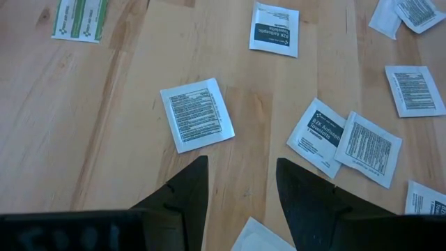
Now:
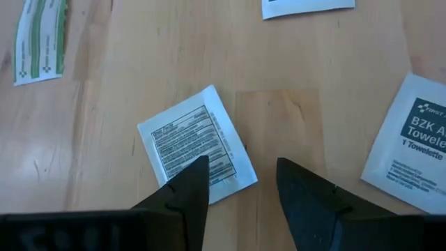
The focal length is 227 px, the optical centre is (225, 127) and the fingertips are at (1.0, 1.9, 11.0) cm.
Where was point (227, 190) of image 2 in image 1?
[215, 139]
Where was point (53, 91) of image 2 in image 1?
[90, 52]
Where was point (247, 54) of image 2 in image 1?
[236, 65]
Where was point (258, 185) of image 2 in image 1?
[233, 139]
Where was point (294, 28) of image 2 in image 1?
[265, 58]
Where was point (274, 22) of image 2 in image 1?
[254, 52]
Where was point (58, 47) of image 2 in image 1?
[99, 20]
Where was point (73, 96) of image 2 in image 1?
[108, 60]
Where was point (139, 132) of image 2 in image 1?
[160, 95]
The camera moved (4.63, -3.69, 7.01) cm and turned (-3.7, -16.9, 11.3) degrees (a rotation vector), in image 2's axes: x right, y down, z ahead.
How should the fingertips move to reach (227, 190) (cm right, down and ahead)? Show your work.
Match in image 1: (215, 139)
Lens distortion: small
With the camera's turn undone = (215, 139) rotated by (3.7, 16.9, -11.3) degrees = (284, 119)
Shift in y = 119 - 190 = -71 px
Pixels from centre = 119 - 127 = -8 px
Depth = (focal length * move down - pixels from centre * move ahead) / shift = (227 * (-3.69) - (-8) * 7.01) / (-71) = (-837.63 - (-56.08)) / (-71) = -781.55 / (-71) = 11.0 cm
Right of the camera = (x - centre x) * depth / focal length = (227 - 225) * 11.0 / 227 = 0.1 cm
Down from the camera = (y - centre y) * depth / focal length = (190 - 127) * 11.0 / 227 = 3.1 cm
From the fingertips = (right, down, depth) - fingertips = (0.1, 3.1, 11.0) - (1.0, 1.9, 11.0) = (-0.9, 1.2, 0.0) cm
If I closed now, would that point be between the fingertips? maybe
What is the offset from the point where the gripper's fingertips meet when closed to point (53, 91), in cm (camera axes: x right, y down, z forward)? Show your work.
Match in image 1: (90, 52)
Lens distortion: small
With the camera's turn undone = (90, 52) rotated by (3.7, 16.9, -11.3) degrees = (156, 65)
Shift in x = 156 - 53 = 103 px
Pixels from centre = 156 - 225 = -69 px
Depth = (focal length * move right - pixels from centre * move ahead) / shift = (227 * 4.63 - (-69) * 7.01) / 103 = (1051.01 - (-483.69)) / 103 = 1534.7 / 103 = 14.9 cm
Right of the camera: about -11.5 cm
Down from the camera: about -2.4 cm
From the fingertips = (right, down, depth) - fingertips = (-11.5, -2.4, 14.9) - (1.0, 1.9, 11.0) = (-12.5, -4.3, 3.9) cm
If I closed now, would that point be between the fingertips? no
